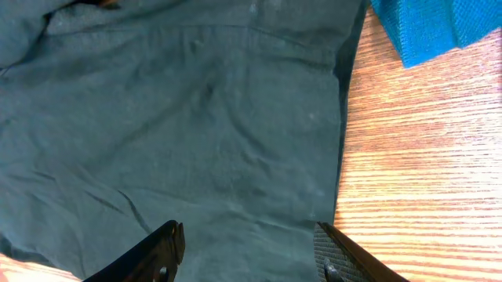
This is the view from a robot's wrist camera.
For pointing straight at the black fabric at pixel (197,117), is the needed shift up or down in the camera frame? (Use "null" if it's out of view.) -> up
